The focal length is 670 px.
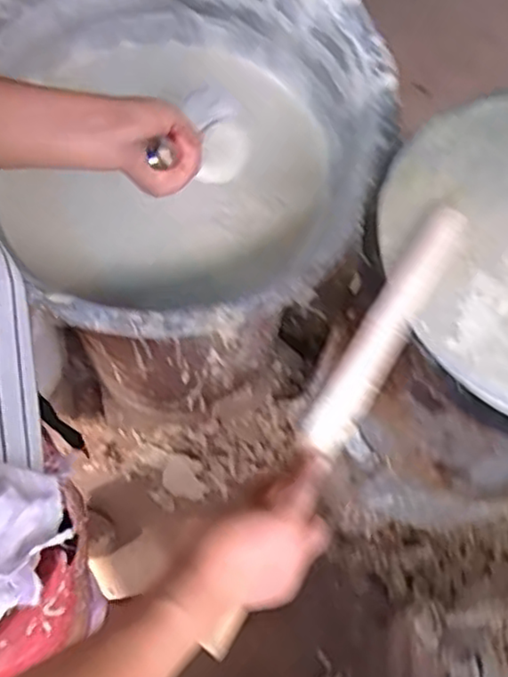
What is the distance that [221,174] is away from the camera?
774 mm

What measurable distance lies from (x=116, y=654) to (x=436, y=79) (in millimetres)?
1880

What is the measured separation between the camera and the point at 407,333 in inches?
23.55

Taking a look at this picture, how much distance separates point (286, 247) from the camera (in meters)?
0.88

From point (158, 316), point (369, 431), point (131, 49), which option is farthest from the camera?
point (131, 49)

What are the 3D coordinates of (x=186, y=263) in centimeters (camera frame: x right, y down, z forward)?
(-8.6, -9.5, 86.0)

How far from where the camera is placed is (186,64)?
984 millimetres

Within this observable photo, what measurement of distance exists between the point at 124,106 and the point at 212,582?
354mm

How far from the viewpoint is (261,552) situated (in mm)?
464

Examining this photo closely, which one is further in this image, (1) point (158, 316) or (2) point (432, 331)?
(1) point (158, 316)

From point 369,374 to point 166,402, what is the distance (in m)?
0.65

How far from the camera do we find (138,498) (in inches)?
52.04

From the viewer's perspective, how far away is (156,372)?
3.380 ft

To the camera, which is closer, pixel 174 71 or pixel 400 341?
pixel 400 341

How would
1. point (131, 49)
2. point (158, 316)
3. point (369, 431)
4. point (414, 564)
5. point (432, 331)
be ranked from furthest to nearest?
point (414, 564), point (131, 49), point (369, 431), point (158, 316), point (432, 331)

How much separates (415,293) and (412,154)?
15.3 centimetres

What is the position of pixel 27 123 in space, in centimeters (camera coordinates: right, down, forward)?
(-16.1, -15.2, 48.0)

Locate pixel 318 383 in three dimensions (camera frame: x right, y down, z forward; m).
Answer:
(0.096, 0.069, 1.014)

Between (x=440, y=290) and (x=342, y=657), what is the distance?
2.884 ft

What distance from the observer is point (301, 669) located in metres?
1.24

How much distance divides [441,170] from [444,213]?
0.05 m

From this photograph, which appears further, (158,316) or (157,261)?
(157,261)

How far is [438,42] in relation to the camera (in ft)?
6.37
